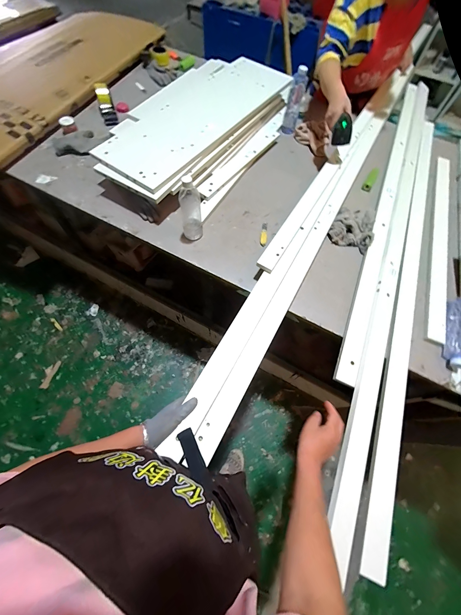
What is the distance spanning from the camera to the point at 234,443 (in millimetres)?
1235

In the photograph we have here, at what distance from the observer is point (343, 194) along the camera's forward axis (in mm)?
895

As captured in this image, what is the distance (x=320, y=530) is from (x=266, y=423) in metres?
0.959

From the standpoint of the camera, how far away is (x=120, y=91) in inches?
44.22

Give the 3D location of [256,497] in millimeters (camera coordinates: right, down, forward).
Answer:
(119, 887, 1148)

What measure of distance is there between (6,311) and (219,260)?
1547 mm

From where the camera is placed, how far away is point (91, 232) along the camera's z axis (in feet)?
4.345

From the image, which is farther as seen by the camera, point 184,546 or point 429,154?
point 429,154

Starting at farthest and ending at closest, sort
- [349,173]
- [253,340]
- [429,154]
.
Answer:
[429,154]
[349,173]
[253,340]

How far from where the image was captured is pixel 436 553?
1064 mm

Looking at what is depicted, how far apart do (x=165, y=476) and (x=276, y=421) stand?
1144 millimetres

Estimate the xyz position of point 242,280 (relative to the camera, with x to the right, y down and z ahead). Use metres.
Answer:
(0.039, -0.087, 0.789)

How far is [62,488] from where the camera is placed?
0.739 ft

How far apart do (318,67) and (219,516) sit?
1.330 metres

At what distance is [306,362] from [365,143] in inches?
38.78

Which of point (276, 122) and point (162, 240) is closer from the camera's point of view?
point (162, 240)

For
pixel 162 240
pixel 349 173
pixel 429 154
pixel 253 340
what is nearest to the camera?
pixel 253 340

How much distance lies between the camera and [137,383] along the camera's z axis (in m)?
1.358

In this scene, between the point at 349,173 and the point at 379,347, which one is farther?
the point at 349,173

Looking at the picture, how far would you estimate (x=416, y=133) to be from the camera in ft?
3.618

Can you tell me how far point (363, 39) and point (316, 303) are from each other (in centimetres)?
102.9

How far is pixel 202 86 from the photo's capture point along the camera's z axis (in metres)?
1.011

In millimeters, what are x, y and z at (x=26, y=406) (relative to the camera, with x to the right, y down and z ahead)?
(-1055, 512, 1269)
